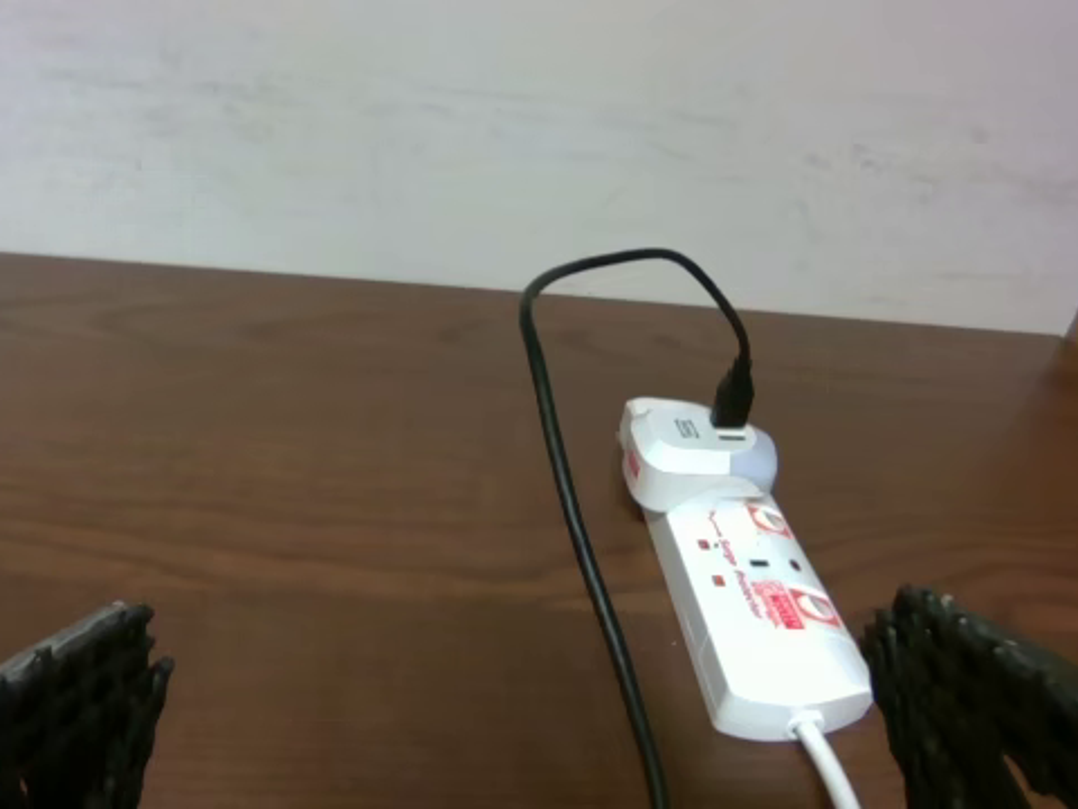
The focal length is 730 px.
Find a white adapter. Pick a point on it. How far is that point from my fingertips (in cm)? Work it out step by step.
Where the fingertips would meet: at (492, 668), depth ≈ 9.5 cm
White adapter: at (778, 661), depth ≈ 27.0 cm
Forward = object depth - fingertip depth = 27.0 - 9.5 = 17.5 cm
Right of the fingertips ≈ 10.6 cm
Down from the fingertips ≈ 6.2 cm
Straight-line distance = √(forward² + right² + down²) = √(17.5² + 10.6² + 6.2²) = 21.4 cm
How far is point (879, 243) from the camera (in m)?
0.592
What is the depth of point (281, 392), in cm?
44.4
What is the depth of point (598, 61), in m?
0.520
